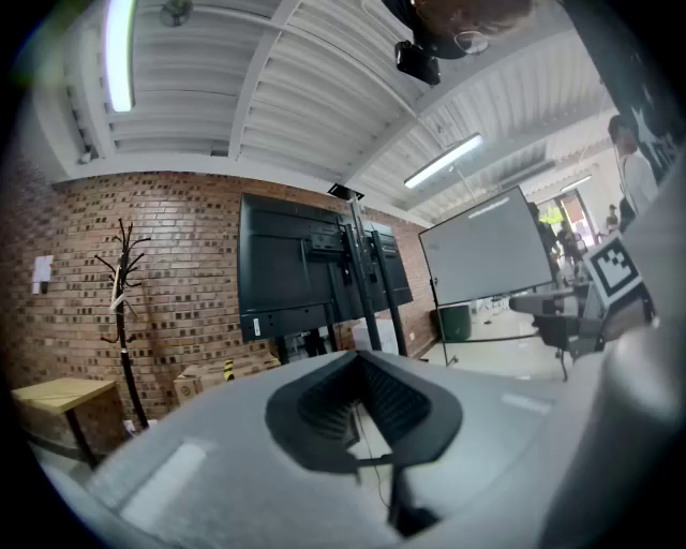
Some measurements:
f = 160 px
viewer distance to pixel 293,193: 5.4 feet
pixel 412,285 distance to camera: 8.6 feet
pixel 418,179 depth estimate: 6.1 feet
